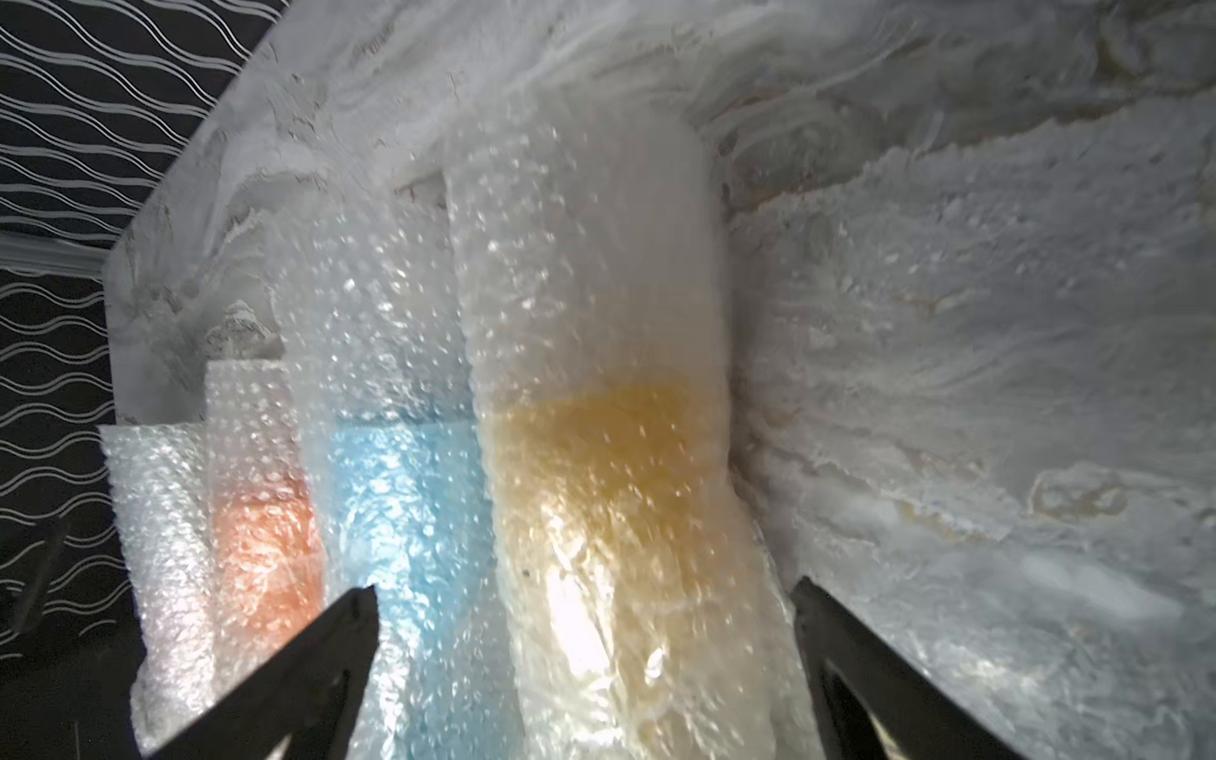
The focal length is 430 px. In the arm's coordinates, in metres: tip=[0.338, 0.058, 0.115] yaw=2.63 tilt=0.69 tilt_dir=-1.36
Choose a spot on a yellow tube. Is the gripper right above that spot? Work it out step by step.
Yellow tube: pixel (612, 527)
Where the gripper would land: (647, 565)
Gap right in the image ≈ -0.009 m
Gap up in the image ≈ 0.010 m
Image right, in the arm's axes = (cos(yaw), sin(yaw)) = (cos(2.63), sin(2.63)) = (-0.872, 0.490)
Image up, in the arm's axes = (-sin(yaw), cos(yaw)) = (-0.490, -0.872)
Move = gap right · image right + gap up · image up = -0.009 · (-0.872, 0.490) + 0.010 · (-0.490, -0.872) = (0.003, -0.013) m
Goal = tip + move = (0.338, 0.058) + (0.003, -0.013) = (0.341, 0.045) m
Distance to move = √(0.003² + (-0.013)²) = 0.013 m
Lined up (within 0.02 m)? 0.013 < 0.02, so yes
